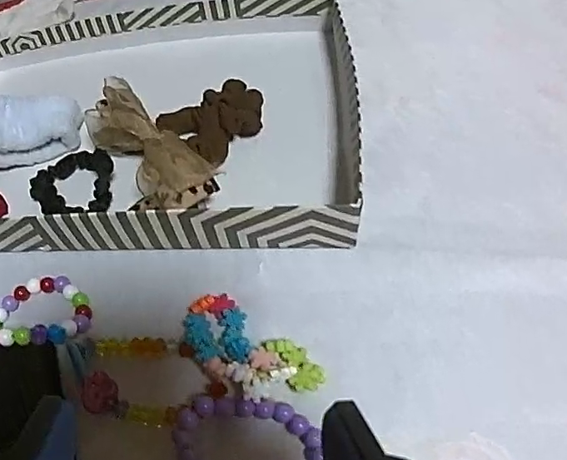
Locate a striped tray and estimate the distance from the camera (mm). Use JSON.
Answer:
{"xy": [134, 235], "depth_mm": 271}

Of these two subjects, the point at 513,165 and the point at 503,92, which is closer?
the point at 513,165

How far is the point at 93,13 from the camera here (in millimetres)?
485

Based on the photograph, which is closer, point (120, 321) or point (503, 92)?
point (120, 321)

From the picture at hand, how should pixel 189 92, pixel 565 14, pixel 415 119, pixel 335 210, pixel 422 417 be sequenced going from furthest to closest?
pixel 565 14 > pixel 189 92 > pixel 415 119 > pixel 335 210 > pixel 422 417

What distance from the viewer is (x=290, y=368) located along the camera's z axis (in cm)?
22.7

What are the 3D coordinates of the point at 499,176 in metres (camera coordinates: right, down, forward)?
(0.139, -0.036, 0.304)

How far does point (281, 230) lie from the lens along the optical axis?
0.262m

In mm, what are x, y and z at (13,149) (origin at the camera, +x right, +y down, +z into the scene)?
(-186, -61, 320)

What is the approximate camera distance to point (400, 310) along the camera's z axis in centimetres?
25.2

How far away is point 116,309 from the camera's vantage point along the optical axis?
26.2cm

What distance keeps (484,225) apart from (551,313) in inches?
2.52

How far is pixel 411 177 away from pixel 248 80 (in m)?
0.146

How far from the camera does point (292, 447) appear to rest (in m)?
0.214

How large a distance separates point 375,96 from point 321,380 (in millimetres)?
213

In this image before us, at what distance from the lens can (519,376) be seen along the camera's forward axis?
0.741ft

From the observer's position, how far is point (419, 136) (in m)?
0.329

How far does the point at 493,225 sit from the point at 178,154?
18.6 centimetres
